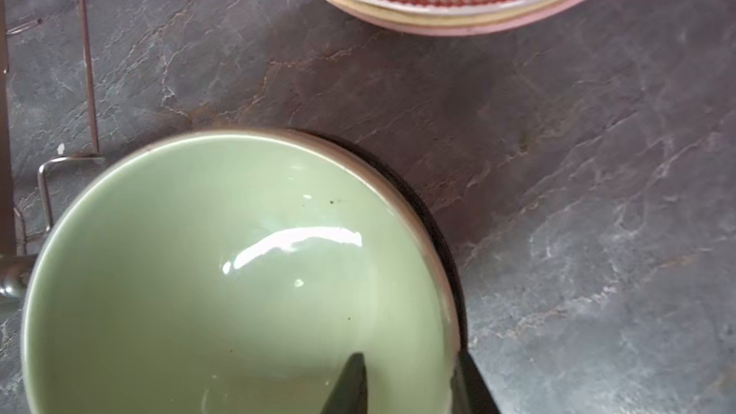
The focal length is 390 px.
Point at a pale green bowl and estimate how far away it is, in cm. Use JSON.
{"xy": [239, 258], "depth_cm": 14.3}
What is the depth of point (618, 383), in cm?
15.2
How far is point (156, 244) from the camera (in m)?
0.122
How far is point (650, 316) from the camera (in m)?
0.150
